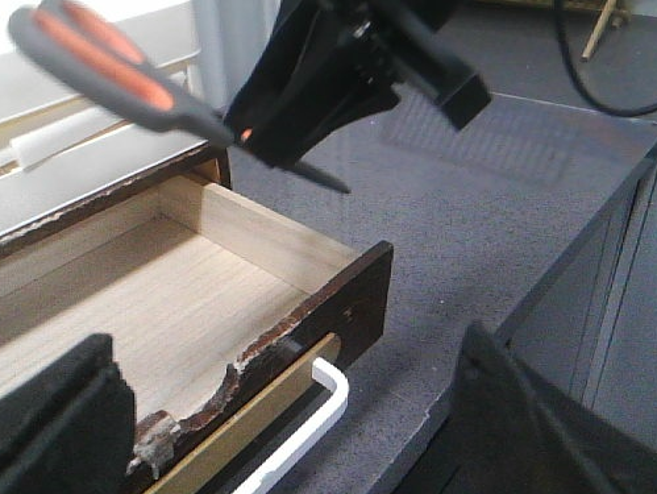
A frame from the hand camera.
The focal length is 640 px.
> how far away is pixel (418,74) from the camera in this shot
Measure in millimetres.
257
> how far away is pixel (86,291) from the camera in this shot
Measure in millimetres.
472
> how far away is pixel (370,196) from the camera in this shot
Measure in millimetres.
819
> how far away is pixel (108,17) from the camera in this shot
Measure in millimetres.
389
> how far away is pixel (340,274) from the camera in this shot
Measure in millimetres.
382
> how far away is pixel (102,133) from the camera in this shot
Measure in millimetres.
411
